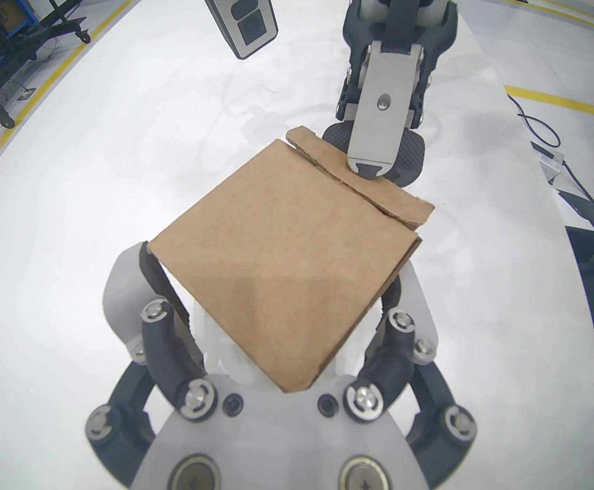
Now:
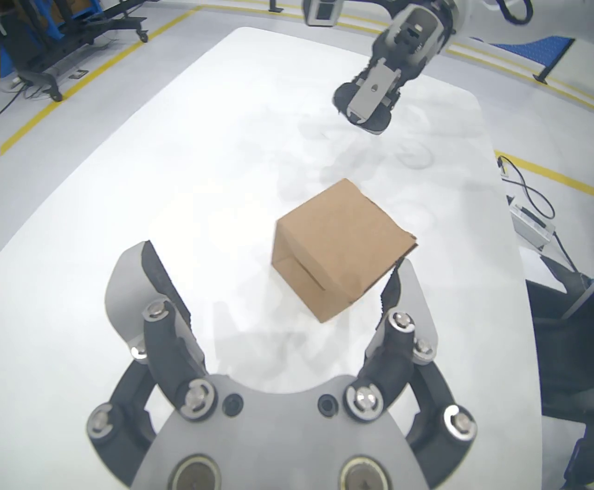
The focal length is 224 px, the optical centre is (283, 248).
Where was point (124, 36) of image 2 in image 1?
[65, 42]
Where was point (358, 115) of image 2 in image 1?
moved
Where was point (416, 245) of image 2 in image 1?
[418, 239]
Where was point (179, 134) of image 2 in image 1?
[77, 133]
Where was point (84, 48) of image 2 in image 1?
[28, 65]
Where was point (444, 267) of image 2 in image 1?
[462, 243]
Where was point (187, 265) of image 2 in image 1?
[89, 318]
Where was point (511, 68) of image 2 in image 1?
out of view
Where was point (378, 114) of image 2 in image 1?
moved
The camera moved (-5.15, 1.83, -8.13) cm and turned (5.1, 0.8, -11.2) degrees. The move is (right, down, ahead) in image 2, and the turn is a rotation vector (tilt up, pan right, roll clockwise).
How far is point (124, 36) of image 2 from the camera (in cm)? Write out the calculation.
Match in image 1: (65, 42)
Lens distortion: too large to triangulate
Depth by eye ≈ 185.3 cm
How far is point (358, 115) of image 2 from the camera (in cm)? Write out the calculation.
Match in image 1: it moved, so can't triangulate
Depth by eye ≈ 19.4 cm
